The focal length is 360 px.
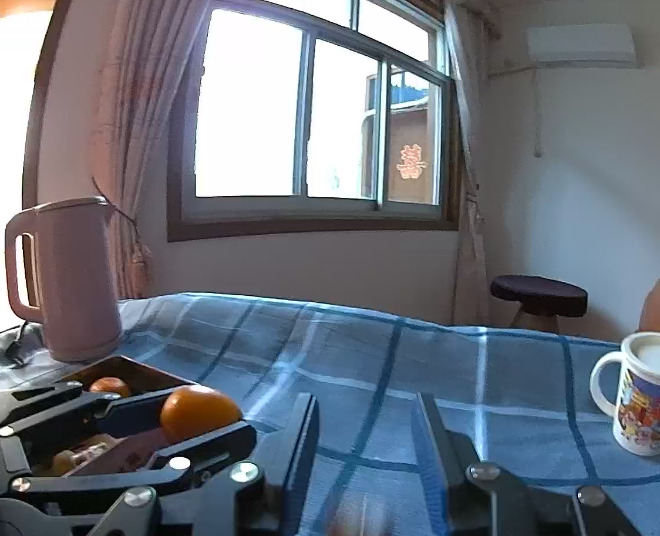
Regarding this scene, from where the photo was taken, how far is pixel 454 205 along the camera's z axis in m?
2.368

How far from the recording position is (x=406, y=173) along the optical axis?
2214 mm

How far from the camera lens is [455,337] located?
39.7 cm

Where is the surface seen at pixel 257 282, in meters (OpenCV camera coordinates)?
(-0.303, 0.055, 1.482)

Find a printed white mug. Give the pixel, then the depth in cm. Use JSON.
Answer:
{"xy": [651, 392], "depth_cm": 19.8}

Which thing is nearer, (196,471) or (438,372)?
(196,471)

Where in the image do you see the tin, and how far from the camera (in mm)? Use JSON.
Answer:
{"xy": [137, 366], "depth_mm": 323}

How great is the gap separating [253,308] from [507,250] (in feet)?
7.856

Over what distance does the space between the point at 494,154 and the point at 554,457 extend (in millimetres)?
2631

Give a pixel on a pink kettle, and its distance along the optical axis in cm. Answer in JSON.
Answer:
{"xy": [73, 275], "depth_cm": 42.0}

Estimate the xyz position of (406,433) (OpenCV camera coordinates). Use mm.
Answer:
(67, 147, 291)

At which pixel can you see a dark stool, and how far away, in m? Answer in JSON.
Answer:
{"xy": [539, 292], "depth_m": 1.764}

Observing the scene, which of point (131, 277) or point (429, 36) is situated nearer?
point (131, 277)

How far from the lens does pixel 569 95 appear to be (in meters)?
1.882

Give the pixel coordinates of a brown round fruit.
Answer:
[357,533]

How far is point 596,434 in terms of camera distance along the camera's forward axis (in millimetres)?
255

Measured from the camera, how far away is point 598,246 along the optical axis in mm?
1887

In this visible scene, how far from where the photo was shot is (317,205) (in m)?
1.711

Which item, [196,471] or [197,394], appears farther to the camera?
[197,394]

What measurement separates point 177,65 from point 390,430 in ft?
4.097

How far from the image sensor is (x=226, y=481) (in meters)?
0.068

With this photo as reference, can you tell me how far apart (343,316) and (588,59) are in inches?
98.88
